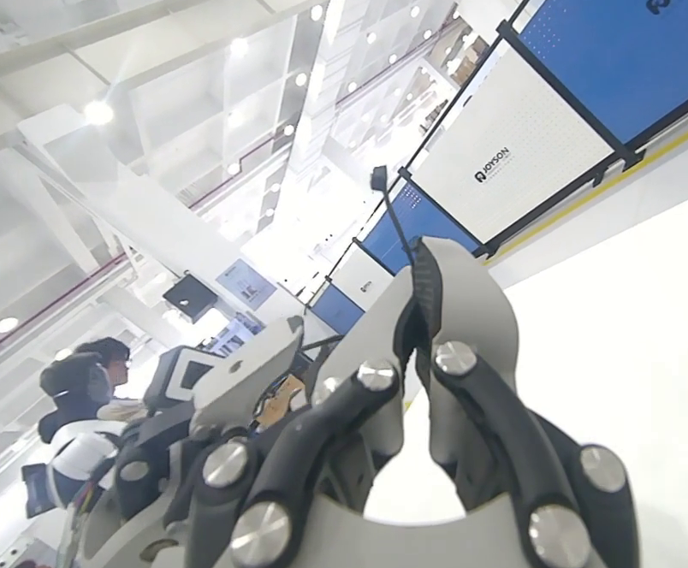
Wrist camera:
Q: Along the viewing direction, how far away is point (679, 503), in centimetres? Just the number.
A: 18.1
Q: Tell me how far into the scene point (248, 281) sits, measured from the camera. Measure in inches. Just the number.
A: 237.2
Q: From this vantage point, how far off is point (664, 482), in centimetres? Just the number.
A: 19.4
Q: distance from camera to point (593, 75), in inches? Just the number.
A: 72.8
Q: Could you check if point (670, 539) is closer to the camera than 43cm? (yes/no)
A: yes
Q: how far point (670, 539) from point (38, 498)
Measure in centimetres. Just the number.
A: 199.2
